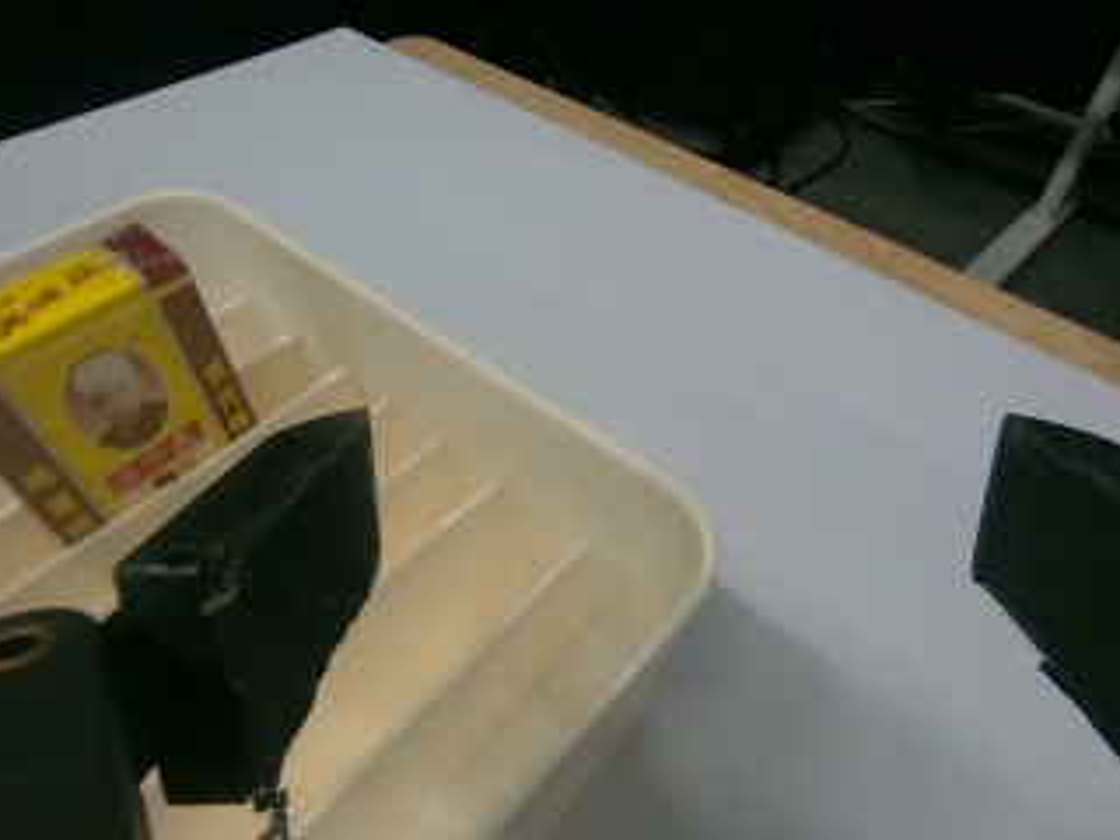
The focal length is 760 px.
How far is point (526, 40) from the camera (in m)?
1.485
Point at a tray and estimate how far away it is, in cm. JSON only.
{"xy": [544, 586], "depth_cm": 19.5}
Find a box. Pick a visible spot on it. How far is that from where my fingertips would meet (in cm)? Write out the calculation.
Where the fingertips would meet: pixel (660, 463), depth ≈ 11.2 cm
Box: pixel (75, 372), depth ≈ 17.5 cm
Ahead = object depth - fingertip depth = 17.5 - 11.2 = 6.3 cm
Right of the fingertips ≈ -13.0 cm
Down from the fingertips ≈ -1.7 cm
Distance = √(ahead² + right² + down²) = √(6.3² + (-13.0)² + (-1.7)²) = 14.5 cm
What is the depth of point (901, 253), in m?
0.441
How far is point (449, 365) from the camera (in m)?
0.214
